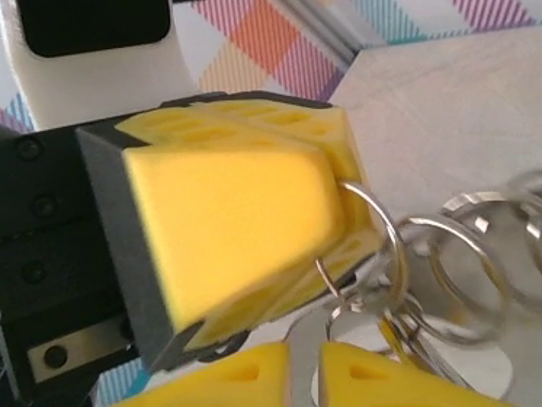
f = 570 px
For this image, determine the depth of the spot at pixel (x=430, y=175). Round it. Approximately 57 cm
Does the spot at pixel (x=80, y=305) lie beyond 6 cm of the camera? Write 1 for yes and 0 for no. 1
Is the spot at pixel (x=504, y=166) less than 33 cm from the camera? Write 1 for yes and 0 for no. 0
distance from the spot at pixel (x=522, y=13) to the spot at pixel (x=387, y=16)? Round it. Approximately 21 cm
